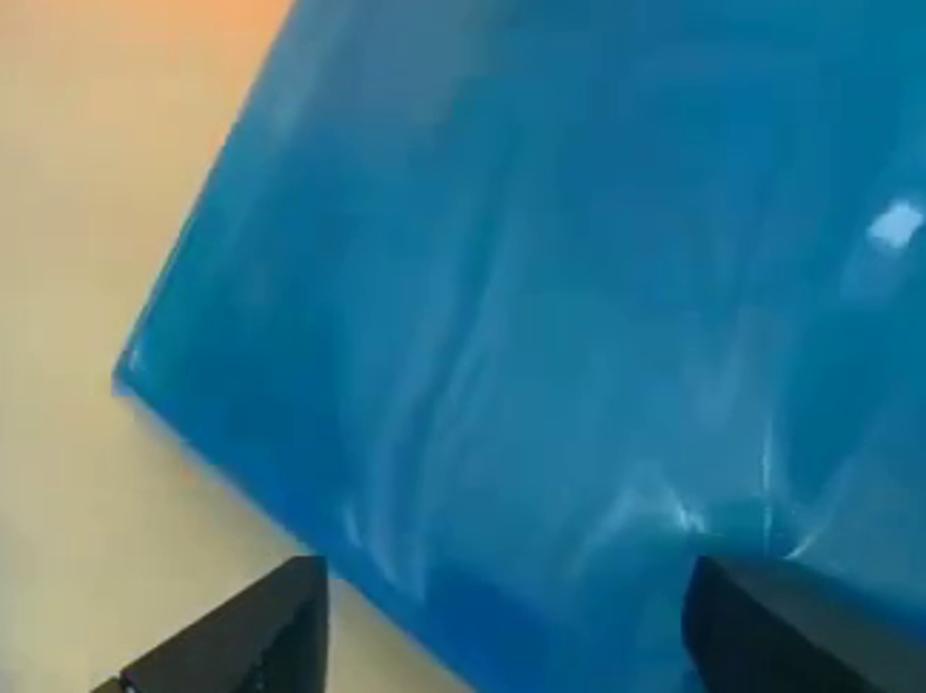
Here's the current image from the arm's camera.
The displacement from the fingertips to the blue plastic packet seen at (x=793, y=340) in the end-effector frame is 2.8 centimetres right, 3.2 centimetres up and 0.5 centimetres forward.
